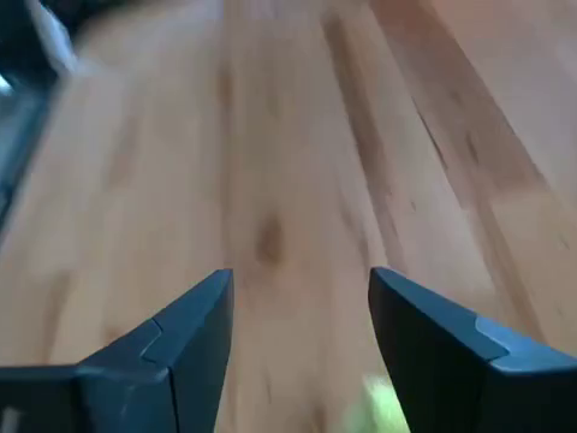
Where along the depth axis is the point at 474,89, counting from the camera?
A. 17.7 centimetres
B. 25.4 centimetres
B.
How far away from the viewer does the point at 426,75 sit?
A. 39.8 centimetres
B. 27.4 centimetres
B.
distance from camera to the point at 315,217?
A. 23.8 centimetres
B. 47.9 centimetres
A.
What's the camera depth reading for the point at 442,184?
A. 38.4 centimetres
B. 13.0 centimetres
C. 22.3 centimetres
C.
